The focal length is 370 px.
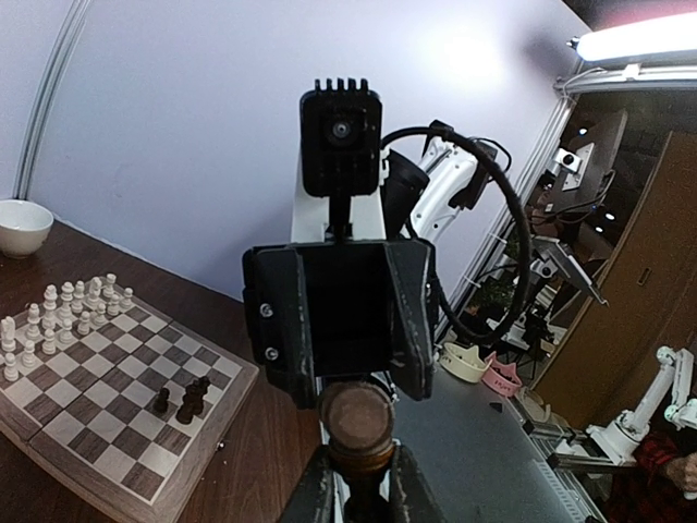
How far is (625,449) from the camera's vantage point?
70.7 centimetres

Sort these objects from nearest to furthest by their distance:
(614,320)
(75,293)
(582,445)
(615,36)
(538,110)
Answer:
(75,293), (615,36), (538,110), (582,445), (614,320)

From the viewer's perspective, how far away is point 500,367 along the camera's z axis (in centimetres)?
91.3

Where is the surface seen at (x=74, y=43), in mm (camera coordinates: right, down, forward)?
(-586, -473, 494)

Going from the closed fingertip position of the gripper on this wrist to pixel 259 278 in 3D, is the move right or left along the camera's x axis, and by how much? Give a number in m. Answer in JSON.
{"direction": "left", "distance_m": 0.043}

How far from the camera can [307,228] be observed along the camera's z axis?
0.194 metres

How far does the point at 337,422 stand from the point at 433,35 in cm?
75.9

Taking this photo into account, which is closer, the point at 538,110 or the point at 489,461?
the point at 489,461

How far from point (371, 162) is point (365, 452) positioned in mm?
124

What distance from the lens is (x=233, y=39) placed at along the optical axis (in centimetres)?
56.8

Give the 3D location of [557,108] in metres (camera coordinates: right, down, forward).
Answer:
(0.453, -0.376, 0.699)

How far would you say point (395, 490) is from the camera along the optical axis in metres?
0.070

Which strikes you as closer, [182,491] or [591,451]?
[182,491]

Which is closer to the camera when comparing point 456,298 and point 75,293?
point 75,293

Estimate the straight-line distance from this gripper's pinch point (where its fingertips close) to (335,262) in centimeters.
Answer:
10.2

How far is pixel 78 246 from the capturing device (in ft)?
1.744

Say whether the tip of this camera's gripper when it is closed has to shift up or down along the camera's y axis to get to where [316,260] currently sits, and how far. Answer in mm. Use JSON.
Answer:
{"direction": "up", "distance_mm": 59}

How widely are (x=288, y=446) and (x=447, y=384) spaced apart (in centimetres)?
47.4

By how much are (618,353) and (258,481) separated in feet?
9.403

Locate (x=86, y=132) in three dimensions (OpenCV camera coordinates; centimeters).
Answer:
(-55.8, -28.7, 57.0)

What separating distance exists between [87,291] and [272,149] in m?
0.413

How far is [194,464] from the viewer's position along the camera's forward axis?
0.291 metres

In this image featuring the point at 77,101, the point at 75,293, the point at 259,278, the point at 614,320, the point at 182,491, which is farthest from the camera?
the point at 614,320

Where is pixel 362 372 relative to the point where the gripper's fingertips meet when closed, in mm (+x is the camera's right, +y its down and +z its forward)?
(0, -1, 93)

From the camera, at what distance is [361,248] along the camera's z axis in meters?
0.176

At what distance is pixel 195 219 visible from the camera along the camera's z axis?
0.673m

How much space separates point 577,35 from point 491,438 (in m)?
0.934
